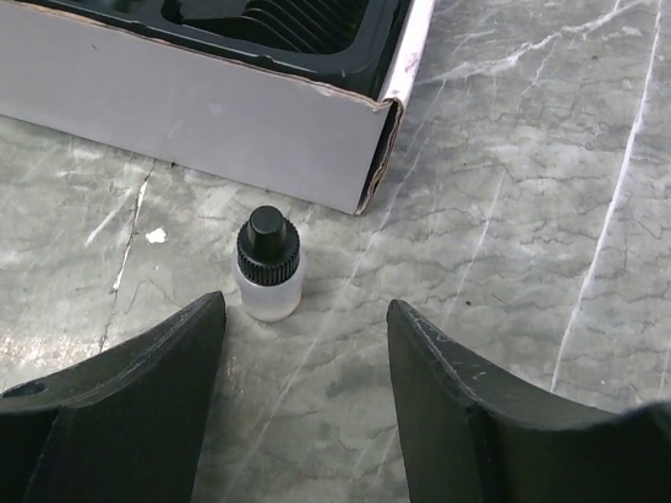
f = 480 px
The white cardboard box near (x=179, y=103) and the surface at (x=438, y=157) sit about 97mm from each other.
The surface at (x=404, y=229) and the surface at (x=489, y=160) sit about 47mm from each other.
The surface at (x=618, y=455) and the surface at (x=75, y=169) sit about 179mm from each other.
The surface at (x=252, y=97) and the surface at (x=56, y=348) sit about 96mm from each other.
From where the picture was taken, the white cardboard box near (x=179, y=103) is about 143mm away.
Comparing how far the surface at (x=438, y=157) and the surface at (x=252, y=97) are from the camera, the nearer is the surface at (x=252, y=97).
The camera sees the surface at (x=404, y=229) at a depth of 172mm.
Given the surface at (x=618, y=455) and the surface at (x=75, y=169), the farther one from the lens is the surface at (x=75, y=169).
